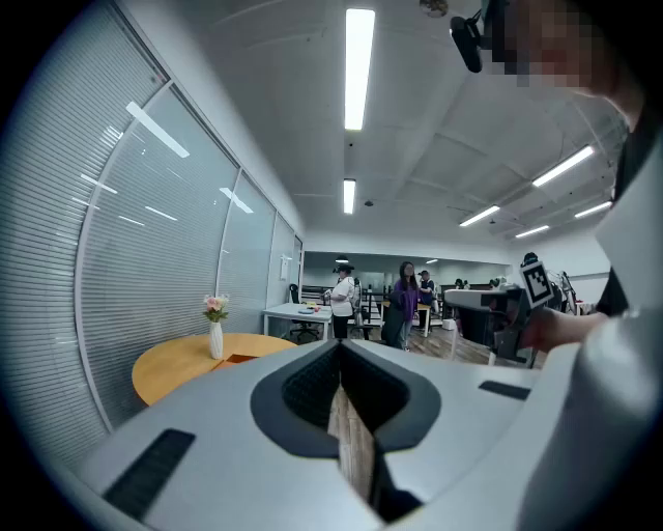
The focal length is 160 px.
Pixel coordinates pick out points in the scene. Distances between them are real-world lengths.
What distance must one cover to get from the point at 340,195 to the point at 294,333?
12.015ft

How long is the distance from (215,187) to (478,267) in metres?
8.616

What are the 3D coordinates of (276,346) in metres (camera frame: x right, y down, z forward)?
(-0.414, 0.595, 1.021)

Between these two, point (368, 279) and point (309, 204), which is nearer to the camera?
point (309, 204)

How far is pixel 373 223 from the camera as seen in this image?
14.833 feet

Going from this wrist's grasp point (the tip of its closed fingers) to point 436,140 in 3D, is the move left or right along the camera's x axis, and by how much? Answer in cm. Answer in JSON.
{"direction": "right", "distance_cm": 184.4}

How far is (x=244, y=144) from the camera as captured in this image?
1.362 metres

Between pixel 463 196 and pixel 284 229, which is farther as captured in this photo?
pixel 463 196

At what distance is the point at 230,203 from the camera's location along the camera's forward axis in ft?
4.432

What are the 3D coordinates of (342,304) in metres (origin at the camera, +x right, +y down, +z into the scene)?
(0.137, 0.592, 2.297)

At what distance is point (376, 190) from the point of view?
386.9cm

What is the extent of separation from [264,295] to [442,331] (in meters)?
4.436

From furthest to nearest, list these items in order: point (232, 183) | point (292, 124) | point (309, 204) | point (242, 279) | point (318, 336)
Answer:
point (309, 204) > point (318, 336) > point (292, 124) > point (242, 279) > point (232, 183)

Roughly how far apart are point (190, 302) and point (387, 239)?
4579mm

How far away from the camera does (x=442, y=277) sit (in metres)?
5.623

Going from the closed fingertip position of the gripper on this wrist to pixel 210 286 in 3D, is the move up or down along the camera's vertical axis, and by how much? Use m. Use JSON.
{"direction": "down", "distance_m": 0.140}

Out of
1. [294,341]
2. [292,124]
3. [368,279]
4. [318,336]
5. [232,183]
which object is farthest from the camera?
[368,279]

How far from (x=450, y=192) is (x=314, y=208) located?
3957 millimetres

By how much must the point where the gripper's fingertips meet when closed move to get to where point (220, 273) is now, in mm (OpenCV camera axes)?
(-1080, 25, 1184)

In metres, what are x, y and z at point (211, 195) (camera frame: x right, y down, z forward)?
(-1.050, -0.603, 1.088)

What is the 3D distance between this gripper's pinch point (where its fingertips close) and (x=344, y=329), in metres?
2.355

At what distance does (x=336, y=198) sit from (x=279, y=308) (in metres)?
3.261

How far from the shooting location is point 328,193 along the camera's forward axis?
394.7cm

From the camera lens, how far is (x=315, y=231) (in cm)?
460.2

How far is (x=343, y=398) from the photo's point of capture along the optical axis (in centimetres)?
130.7

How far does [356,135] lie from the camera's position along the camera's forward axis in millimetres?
2249
